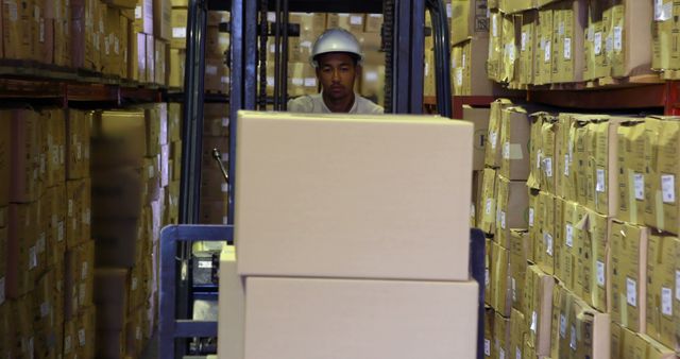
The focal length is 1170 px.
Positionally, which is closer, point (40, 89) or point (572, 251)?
point (572, 251)

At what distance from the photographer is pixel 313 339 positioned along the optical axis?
2947 mm

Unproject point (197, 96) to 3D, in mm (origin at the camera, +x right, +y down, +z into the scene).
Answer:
(-517, -302, 4246)

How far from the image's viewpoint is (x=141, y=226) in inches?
316

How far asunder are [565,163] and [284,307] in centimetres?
260

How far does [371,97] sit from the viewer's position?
421 inches

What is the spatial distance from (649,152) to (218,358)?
1.79 metres

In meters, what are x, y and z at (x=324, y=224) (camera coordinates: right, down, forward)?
(-0.04, 0.11, 2.92)

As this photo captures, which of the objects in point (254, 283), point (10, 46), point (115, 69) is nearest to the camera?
point (254, 283)

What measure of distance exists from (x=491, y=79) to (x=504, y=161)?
3.99 feet

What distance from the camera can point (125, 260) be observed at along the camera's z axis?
779 cm

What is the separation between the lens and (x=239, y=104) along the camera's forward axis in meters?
4.09

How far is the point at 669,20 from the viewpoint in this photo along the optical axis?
4094mm

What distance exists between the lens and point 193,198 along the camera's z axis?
421cm

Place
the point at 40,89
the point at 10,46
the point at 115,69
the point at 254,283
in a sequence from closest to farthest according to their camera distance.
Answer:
the point at 254,283, the point at 10,46, the point at 40,89, the point at 115,69

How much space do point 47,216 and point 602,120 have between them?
9.30 feet

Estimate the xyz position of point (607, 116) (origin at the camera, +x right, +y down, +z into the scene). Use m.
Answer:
(1.10, -0.26, 4.82)

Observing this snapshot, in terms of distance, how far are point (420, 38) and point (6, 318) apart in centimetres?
222

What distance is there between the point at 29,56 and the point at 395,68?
1889 millimetres

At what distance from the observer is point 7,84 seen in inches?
214

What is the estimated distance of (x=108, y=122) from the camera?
25.4 feet

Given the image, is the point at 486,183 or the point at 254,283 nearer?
the point at 254,283

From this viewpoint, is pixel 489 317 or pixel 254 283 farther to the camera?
pixel 489 317
